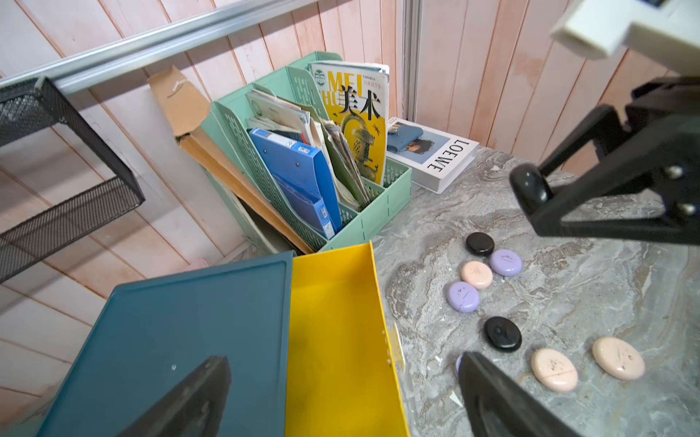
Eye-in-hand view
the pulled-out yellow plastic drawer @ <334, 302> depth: 28.1 cm
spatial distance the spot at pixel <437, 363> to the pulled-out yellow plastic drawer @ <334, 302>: 20.9 cm
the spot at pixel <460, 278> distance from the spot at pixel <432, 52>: 59.2 cm
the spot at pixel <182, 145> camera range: 23.1 cm
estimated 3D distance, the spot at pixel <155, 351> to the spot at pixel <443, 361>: 36.3 cm
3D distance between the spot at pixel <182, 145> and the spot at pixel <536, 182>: 29.8 cm
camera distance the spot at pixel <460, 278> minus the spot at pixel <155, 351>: 23.0 cm
